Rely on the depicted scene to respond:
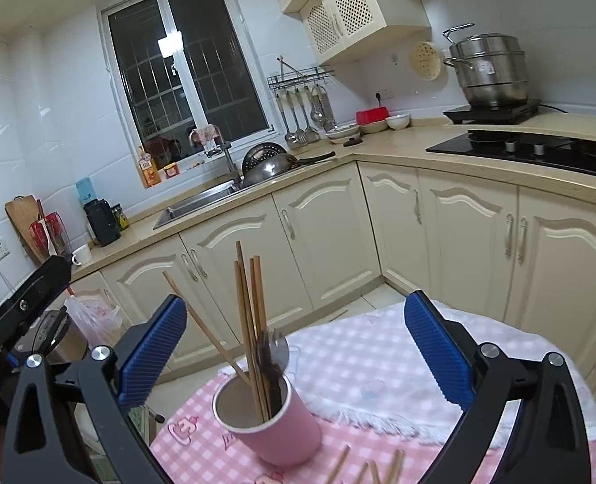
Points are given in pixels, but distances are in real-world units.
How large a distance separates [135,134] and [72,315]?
1131 mm

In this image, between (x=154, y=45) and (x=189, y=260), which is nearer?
(x=189, y=260)

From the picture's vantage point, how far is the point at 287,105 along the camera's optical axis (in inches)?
61.95

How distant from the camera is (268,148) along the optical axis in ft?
4.610

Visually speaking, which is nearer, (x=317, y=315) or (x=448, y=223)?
(x=448, y=223)

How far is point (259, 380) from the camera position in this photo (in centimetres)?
24.6

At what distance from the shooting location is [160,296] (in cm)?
110.9

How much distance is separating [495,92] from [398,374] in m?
0.863

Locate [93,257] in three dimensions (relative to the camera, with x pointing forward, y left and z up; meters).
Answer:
(1.048, 0.983, -0.100)

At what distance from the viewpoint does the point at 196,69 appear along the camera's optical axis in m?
1.389

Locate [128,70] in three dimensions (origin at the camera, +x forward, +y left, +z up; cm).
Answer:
(123.2, 109.0, 105.9)

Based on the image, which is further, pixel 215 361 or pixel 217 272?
pixel 215 361

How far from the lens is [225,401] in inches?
9.40

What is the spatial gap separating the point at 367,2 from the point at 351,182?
893 millimetres

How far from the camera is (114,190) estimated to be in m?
1.354

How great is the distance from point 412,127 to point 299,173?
815 mm

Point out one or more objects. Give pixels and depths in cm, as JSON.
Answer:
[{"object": "white fringed towel", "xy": [365, 370], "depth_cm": 33.0}]

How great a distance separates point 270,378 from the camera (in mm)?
245
